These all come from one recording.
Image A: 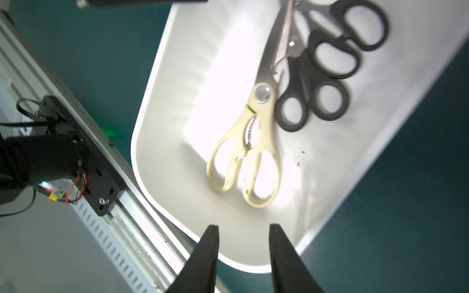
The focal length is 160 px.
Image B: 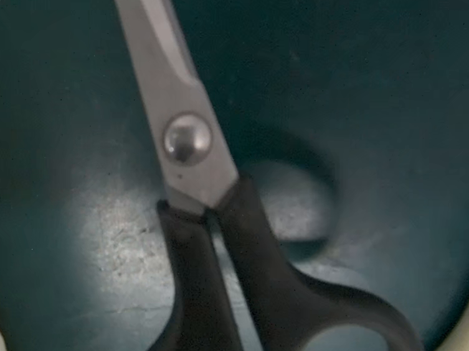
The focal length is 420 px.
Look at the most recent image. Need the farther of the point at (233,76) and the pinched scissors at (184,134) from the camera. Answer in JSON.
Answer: {"estimate": "point at (233,76)"}
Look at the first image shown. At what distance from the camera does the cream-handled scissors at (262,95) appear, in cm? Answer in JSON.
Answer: {"estimate_cm": 17.2}
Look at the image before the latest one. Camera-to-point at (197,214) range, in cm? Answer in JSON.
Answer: {"estimate_cm": 16.6}
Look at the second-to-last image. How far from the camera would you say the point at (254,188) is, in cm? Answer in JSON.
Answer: {"estimate_cm": 18.6}
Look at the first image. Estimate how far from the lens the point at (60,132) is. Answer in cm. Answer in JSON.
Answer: {"estimate_cm": 25.6}
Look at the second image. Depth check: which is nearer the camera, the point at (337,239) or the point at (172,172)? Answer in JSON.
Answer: {"estimate": "point at (172,172)"}
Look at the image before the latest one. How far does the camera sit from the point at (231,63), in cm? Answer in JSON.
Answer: {"estimate_cm": 18.4}
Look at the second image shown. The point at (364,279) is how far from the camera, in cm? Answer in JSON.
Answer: {"estimate_cm": 14.1}
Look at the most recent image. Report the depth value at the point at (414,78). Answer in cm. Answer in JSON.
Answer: {"estimate_cm": 12.4}
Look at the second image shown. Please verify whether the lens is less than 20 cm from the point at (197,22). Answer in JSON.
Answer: {"estimate": true}
